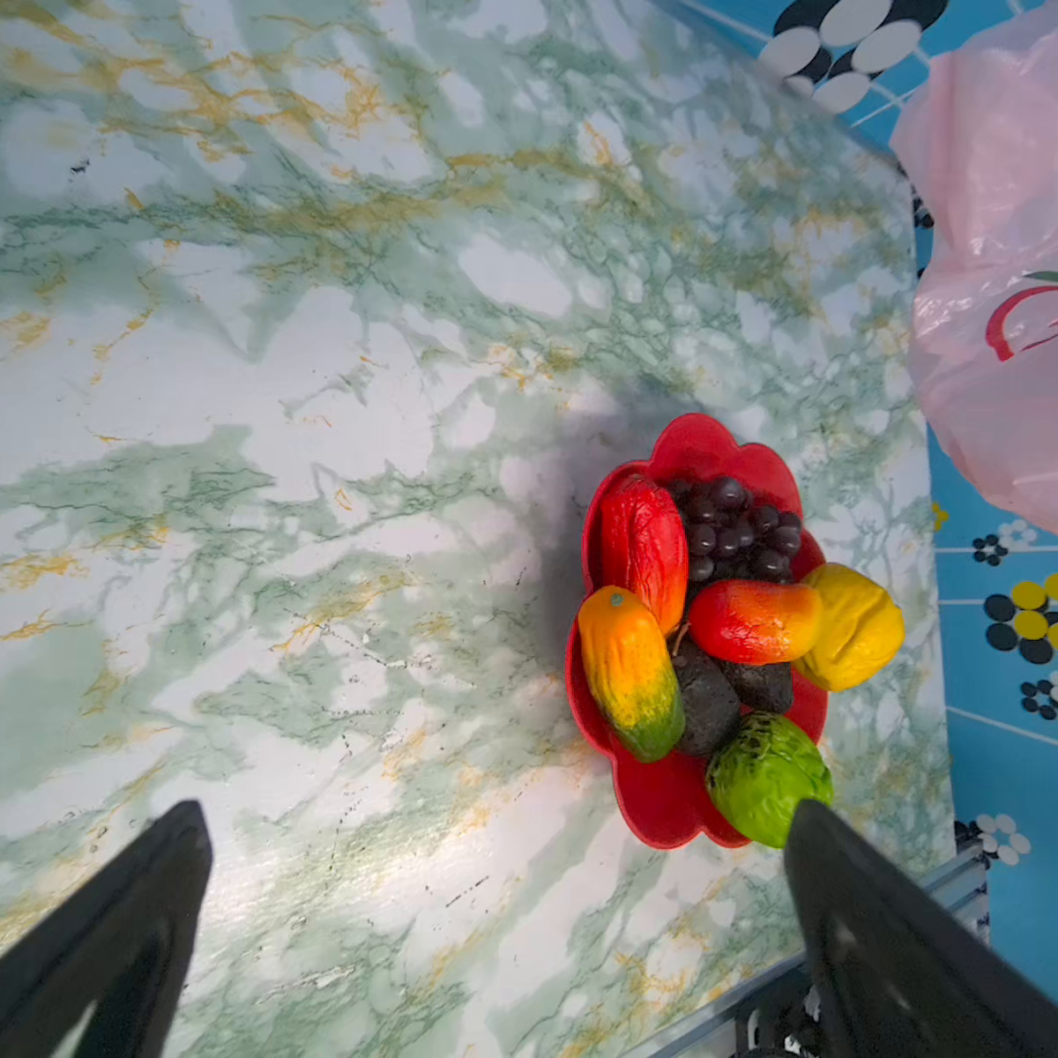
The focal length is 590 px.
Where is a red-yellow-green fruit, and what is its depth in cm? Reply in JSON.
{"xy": [625, 651], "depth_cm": 29.4}
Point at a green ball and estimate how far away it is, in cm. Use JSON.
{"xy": [766, 769], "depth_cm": 35.2}
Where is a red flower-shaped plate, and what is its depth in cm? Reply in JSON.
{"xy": [666, 806], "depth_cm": 36.2}
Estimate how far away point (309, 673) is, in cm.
29.4
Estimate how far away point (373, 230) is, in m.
0.328
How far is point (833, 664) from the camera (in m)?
0.386
